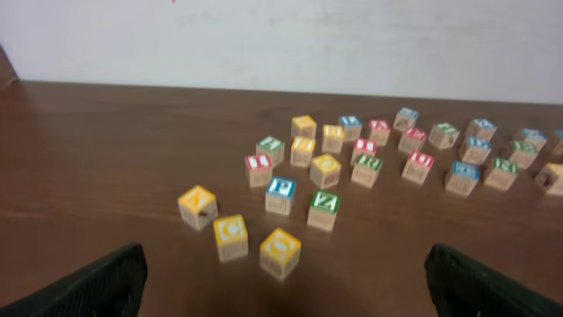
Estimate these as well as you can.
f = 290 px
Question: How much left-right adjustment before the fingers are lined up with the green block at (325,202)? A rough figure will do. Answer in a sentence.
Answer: It comes to 2 in right.

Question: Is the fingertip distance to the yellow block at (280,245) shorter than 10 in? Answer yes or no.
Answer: Yes.

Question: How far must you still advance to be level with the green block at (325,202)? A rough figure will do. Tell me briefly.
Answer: Looks like 8 in.

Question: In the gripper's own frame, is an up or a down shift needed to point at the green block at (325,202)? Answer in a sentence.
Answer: It's down.

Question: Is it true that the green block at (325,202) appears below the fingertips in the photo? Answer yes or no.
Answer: No.

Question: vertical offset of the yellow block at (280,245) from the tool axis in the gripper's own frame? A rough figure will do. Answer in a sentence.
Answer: Go 5 in down.

